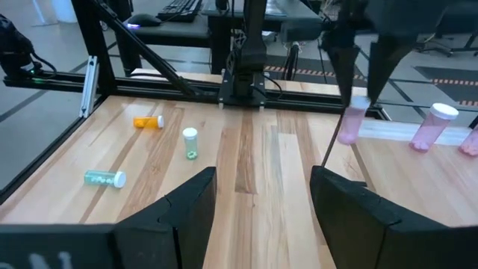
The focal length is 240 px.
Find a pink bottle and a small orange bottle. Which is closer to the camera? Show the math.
Pink bottle: pixel (442, 114), depth ≈ 28.0 cm
Small orange bottle: pixel (151, 122), depth ≈ 54.7 cm
Comparison: 28.0 < 54.7
Closer to the camera: pink bottle
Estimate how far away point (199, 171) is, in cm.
46.1
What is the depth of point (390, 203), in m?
0.068
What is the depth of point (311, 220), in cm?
39.4
